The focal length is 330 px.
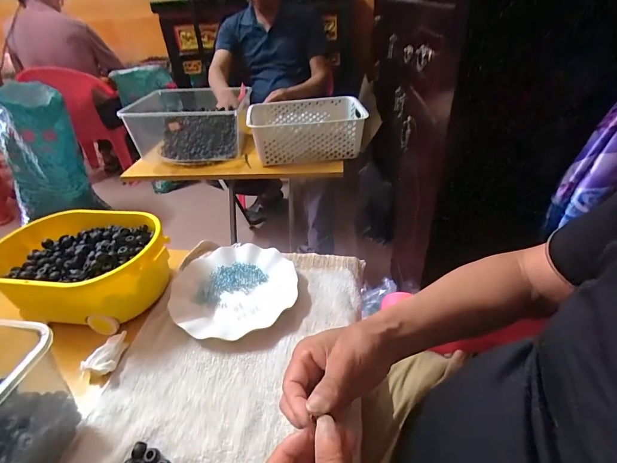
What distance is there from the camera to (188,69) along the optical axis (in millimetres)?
1751

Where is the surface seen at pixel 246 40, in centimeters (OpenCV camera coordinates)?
(-27.8, -84.9, 148.7)

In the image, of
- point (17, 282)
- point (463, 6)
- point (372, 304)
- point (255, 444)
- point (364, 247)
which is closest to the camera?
point (255, 444)

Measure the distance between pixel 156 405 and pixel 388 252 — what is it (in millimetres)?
992

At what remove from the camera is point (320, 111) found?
1026mm

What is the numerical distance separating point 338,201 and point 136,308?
768 millimetres

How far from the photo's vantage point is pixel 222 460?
330 mm

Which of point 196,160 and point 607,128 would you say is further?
point 196,160

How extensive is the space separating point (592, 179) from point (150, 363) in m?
0.681

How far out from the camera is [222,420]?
1.187 feet

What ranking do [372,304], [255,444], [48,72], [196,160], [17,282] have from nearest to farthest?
[255,444] < [17,282] < [196,160] < [372,304] < [48,72]

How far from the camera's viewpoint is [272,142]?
2.800ft

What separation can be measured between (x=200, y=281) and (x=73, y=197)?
4.078 feet

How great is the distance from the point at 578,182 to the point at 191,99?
1.022 meters

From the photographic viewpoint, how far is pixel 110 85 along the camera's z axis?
5.558ft

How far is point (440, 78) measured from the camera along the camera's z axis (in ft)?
2.152

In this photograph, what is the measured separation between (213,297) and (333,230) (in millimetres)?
732

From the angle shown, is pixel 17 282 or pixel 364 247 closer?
pixel 17 282

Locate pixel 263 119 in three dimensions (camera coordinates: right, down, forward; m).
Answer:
(-0.133, -0.328, 0.982)

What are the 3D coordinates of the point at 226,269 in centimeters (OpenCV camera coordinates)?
(-13.1, 6.1, 53.7)

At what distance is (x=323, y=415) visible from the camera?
284 mm

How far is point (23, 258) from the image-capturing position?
498mm

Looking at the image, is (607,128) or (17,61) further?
(17,61)
